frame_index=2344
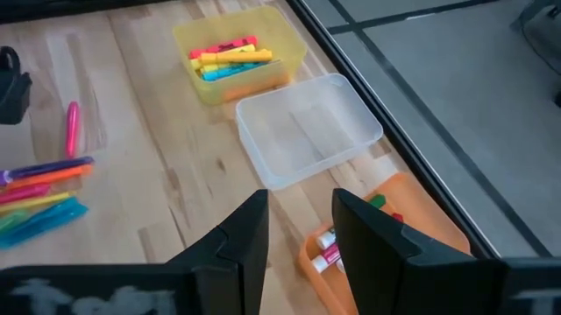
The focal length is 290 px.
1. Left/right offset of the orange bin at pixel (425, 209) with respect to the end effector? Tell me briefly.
Estimate: 0.189 metres right.
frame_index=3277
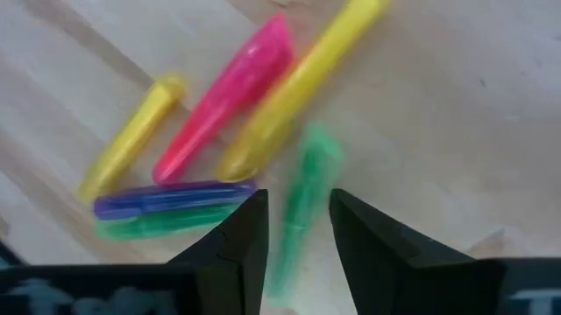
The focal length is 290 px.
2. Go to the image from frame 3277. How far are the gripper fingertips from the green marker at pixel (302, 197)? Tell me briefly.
0.003 metres away.
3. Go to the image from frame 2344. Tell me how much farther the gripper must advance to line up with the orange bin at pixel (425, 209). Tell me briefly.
Around 0.243 metres to go.
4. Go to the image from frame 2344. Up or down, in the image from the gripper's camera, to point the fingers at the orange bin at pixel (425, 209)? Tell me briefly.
Down, as the camera sees it.
